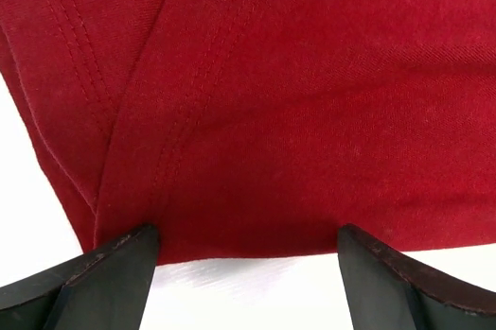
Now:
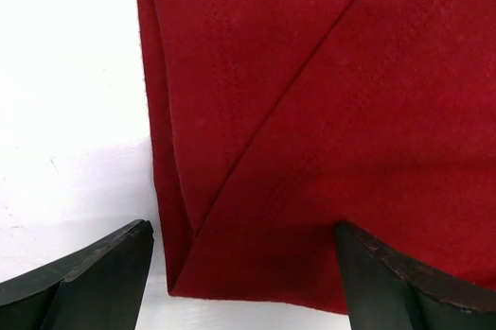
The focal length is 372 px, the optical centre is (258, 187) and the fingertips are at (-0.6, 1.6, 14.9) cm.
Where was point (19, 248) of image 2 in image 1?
out of view
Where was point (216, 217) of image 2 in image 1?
[111, 187]
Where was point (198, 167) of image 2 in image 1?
[70, 143]
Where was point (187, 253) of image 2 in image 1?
[93, 229]
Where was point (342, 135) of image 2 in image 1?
[217, 79]
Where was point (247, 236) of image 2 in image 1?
[150, 201]
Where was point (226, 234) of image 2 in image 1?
[127, 202]
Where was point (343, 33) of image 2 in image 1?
out of view
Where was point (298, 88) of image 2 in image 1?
[159, 35]
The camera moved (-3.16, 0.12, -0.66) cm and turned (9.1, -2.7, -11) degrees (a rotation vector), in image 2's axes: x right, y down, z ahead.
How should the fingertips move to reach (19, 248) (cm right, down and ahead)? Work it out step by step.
Match in image 1: out of view, so can't triangulate
Depth ~ 15.3 cm
Right of the camera ~ -10.0 cm
Down from the camera ~ 2.5 cm
From the fingertips = (right, down, depth) - fingertips = (-10.0, 2.5, 15.3) - (-0.6, 1.6, 14.9) = (-9.4, 0.9, 0.4) cm
Would the fingertips close on that exact spot? no
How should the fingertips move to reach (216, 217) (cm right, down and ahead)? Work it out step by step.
Match in image 1: (111, 187)
Lens distortion: small
Corrected for the turn = (111, 187) rotated by (-9.1, 2.7, 11) degrees = (127, 219)
Disparity in x = 127 - 216 = -89 px
Pixels from centre = 127 - 258 = -131 px
Depth = (focal length * move right - pixels from centre * move ahead) / disparity = (372 * (-3.16) - (-131) * (-0.66)) / (-89) = (-1175.52 - 86.46) / (-89) = -1261.98 / (-89) = 14.2 cm
Right of the camera = (x - centre x) * depth / focal length = (216 - 258) * 14.2 / 372 = -1.6 cm
Down from the camera = (y - centre y) * depth / focal length = (217 - 187) * 14.2 / 372 = 1.1 cm
From the fingertips = (right, down, depth) - fingertips = (-1.6, 1.1, 14.2) - (-0.6, 1.6, 14.9) = (-1.0, -0.5, -0.7) cm
Would the fingertips close on that exact spot? yes
